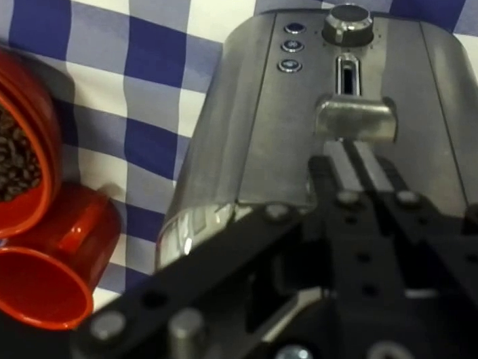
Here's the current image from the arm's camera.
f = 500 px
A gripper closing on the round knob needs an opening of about 24 millimetres.
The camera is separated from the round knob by 249 millimetres.
